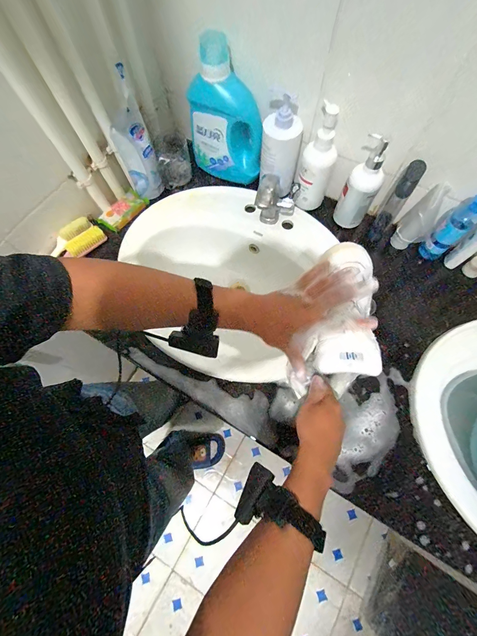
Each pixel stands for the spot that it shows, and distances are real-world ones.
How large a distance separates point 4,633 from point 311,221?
2.425 ft

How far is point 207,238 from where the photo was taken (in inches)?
27.22

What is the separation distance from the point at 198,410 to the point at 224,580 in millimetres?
947

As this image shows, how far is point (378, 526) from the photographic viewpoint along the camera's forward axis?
106.3 cm

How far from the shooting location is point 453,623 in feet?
2.762

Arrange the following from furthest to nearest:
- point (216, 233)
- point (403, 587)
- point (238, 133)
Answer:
1. point (403, 587)
2. point (216, 233)
3. point (238, 133)

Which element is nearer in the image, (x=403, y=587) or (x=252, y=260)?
(x=252, y=260)

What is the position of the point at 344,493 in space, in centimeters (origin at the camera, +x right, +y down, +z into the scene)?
(18.3, 30.4, 48.0)

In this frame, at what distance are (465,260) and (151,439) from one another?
1.211 meters

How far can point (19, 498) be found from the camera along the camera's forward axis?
0.328m

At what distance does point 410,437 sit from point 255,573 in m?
0.366

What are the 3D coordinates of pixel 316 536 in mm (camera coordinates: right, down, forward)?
(87, 243, 309)

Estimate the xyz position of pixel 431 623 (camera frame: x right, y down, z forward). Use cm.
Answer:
(60.8, 96.3, 87.4)

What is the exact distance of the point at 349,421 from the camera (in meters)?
0.522

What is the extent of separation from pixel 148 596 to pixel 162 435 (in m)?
0.538

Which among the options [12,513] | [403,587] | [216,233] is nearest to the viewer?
[12,513]

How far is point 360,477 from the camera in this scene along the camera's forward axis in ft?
1.599

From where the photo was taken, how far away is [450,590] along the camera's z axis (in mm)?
880

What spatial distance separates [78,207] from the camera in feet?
2.024

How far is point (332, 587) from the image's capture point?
3.371 feet

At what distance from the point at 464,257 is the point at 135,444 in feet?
2.482

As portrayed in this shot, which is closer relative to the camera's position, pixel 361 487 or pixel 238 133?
pixel 361 487

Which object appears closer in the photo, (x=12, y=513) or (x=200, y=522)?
(x=12, y=513)
